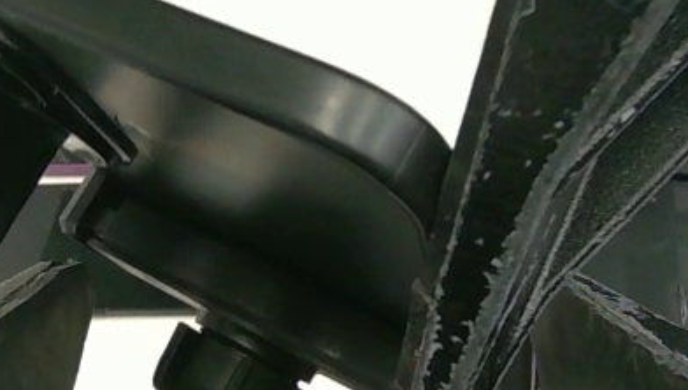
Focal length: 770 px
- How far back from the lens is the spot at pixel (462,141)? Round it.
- 7 centimeters
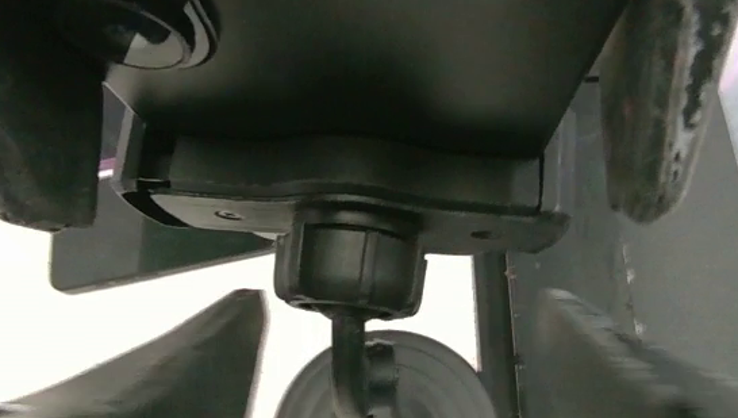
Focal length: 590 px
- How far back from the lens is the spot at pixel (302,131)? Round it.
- 11 centimeters
